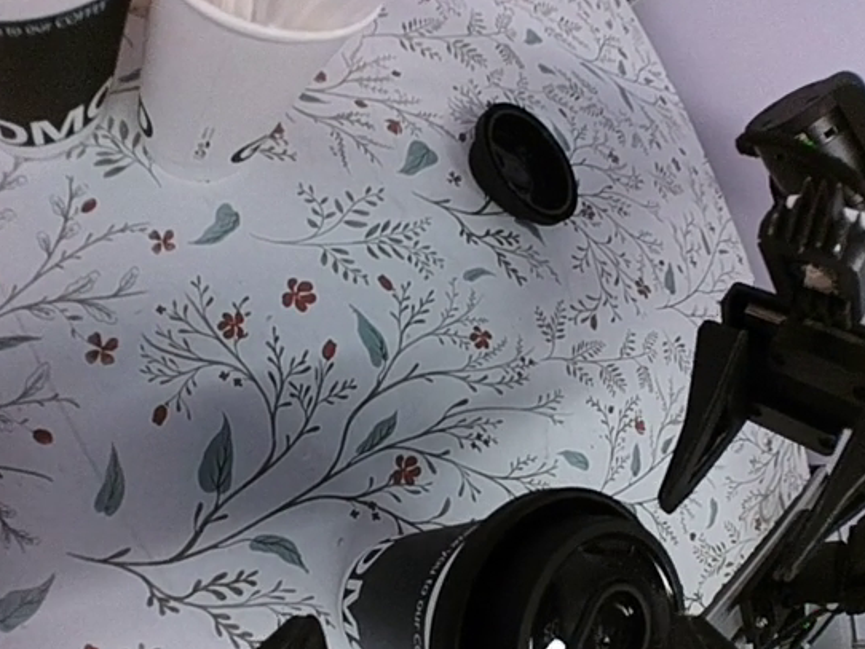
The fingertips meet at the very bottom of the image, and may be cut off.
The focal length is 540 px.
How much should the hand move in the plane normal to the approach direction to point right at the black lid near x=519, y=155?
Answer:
1.5 centimeters right / 6.9 centimeters up
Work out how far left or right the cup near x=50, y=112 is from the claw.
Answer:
16.9 centimeters left
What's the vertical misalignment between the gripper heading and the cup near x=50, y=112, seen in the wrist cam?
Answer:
11.5 centimeters up
